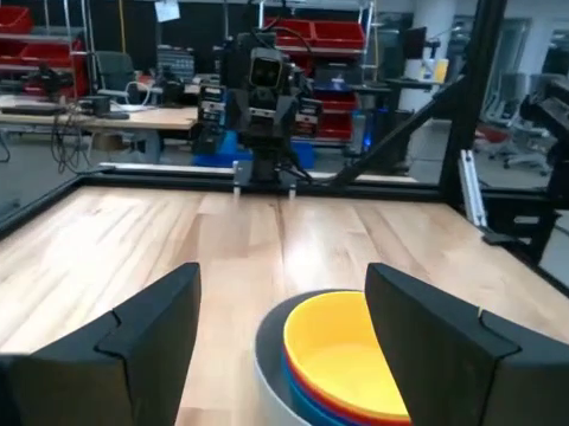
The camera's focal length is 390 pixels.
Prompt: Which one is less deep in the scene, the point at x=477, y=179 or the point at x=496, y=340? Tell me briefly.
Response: The point at x=496, y=340, by the look of it.

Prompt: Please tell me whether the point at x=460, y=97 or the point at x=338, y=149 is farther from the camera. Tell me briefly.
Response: It's the point at x=338, y=149.

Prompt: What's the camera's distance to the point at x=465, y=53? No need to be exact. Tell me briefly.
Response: The point at x=465, y=53 sits about 28 inches away.

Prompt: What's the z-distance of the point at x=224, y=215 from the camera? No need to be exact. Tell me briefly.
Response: Somewhere near 26 inches.

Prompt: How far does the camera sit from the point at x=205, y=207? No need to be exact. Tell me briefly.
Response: Its depth is about 27 inches.

